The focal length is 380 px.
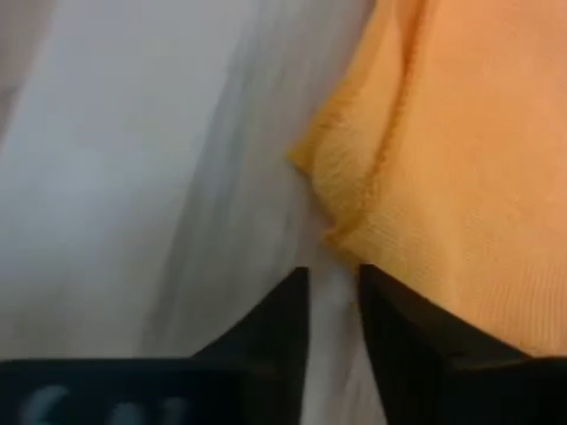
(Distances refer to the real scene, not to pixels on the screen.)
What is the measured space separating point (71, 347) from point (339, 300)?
0.072m

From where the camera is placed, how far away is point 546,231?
0.130 meters

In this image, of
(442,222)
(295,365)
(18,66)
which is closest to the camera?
(295,365)

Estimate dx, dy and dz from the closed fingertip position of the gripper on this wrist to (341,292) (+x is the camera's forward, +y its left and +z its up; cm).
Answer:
(0.6, -0.4, -0.4)

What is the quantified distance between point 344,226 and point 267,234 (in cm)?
2.2

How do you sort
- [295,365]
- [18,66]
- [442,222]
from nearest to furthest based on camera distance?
[295,365]
[18,66]
[442,222]

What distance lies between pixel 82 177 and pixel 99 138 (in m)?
0.011

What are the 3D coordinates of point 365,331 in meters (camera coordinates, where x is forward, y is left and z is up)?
(0.095, -0.021, -0.030)

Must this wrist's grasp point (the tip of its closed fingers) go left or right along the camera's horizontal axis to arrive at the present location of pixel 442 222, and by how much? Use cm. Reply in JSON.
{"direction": "right", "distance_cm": 3.4}

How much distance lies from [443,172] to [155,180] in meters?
0.084

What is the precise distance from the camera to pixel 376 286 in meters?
0.088

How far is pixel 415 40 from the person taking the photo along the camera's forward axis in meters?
0.115

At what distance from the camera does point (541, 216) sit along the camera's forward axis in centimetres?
12.9

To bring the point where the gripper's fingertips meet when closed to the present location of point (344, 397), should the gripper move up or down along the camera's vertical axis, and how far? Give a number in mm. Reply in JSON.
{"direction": "down", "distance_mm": 36}

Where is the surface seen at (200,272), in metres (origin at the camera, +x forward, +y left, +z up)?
(0.103, 0.022, -0.016)

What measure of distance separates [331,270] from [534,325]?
74 mm

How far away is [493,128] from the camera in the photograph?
124 millimetres

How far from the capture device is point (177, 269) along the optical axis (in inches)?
4.00

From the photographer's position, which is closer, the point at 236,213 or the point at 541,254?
the point at 236,213

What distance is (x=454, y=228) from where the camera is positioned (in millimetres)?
117

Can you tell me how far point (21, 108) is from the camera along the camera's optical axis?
0.092 meters

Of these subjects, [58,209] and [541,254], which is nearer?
[58,209]

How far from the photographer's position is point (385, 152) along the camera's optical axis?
107 millimetres

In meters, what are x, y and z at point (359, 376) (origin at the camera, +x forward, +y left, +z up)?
(0.117, -0.024, -0.051)

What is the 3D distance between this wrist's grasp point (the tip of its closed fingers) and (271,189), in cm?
3.2

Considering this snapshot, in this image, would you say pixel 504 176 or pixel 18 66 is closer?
pixel 18 66
